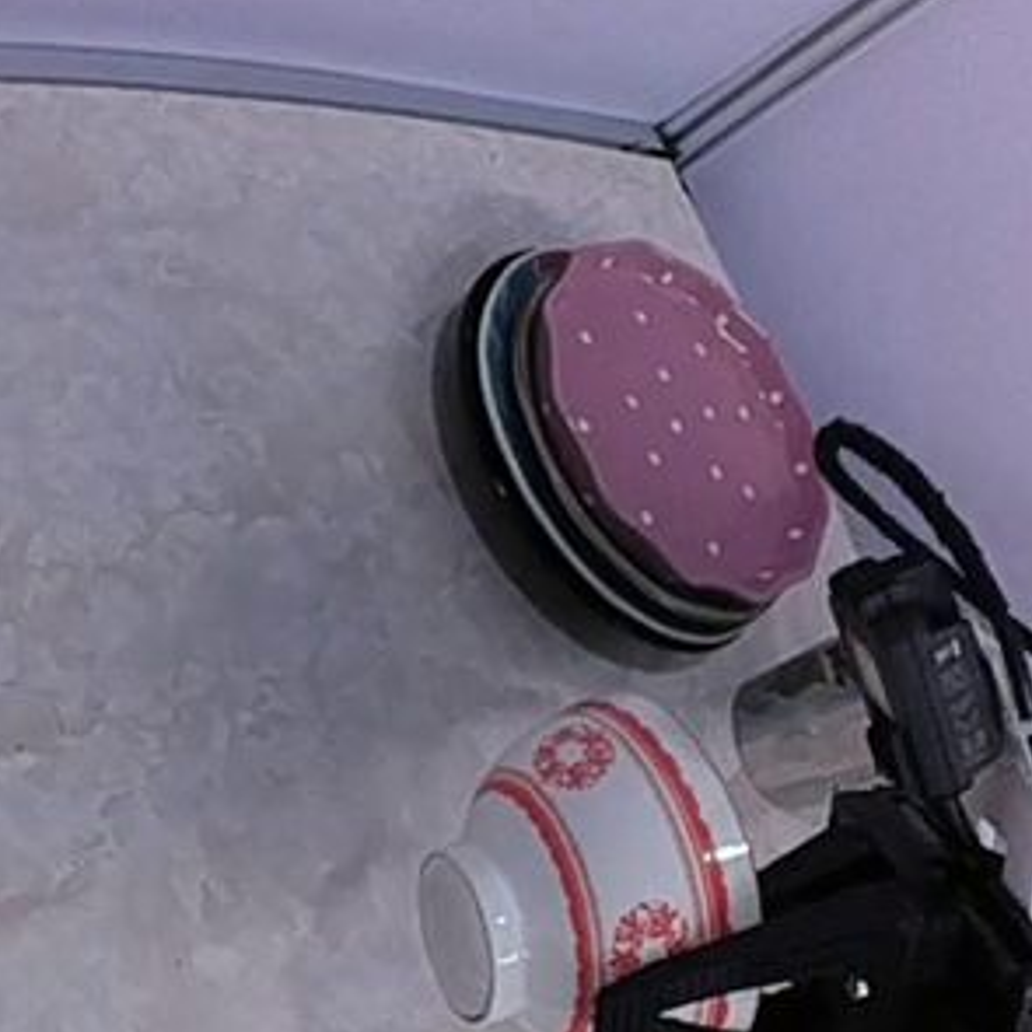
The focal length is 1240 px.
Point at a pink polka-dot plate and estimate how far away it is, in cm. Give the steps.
Pixel: (680, 432)
Edge pixels: (568, 258), (785, 584)
Apparent span = √((785 − 568)² + (584 − 258)²) = 392 px
Physical span ≈ 19.1 cm
Depth = focal length × physical span ÷ apparent span = 1240 × 19.1 ÷ 392 = 60.4 cm
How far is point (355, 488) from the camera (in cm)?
51.4
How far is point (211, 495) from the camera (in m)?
0.47
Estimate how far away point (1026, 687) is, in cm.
25.3
